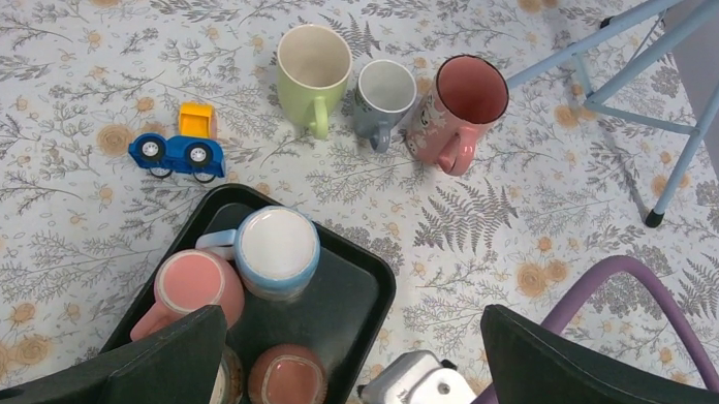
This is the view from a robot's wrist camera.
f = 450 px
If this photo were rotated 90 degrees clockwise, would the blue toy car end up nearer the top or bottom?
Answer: top
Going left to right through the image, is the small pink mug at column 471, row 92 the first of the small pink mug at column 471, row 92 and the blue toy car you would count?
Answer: no
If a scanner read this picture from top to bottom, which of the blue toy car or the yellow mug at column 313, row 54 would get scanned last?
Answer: the blue toy car
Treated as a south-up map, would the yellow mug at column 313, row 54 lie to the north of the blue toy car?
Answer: no
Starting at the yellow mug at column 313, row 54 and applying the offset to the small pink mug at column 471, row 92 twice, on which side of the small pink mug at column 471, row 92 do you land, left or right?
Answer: right
